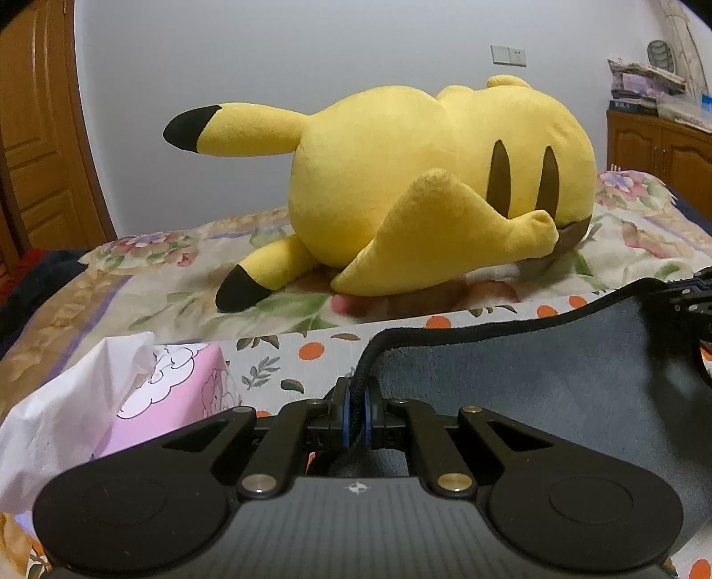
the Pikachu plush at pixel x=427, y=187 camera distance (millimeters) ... 218
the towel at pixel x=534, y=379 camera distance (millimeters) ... 183
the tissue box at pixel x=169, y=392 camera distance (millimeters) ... 149
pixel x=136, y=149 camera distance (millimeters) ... 1121
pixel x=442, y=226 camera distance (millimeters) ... 239
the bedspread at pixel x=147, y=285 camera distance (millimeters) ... 429
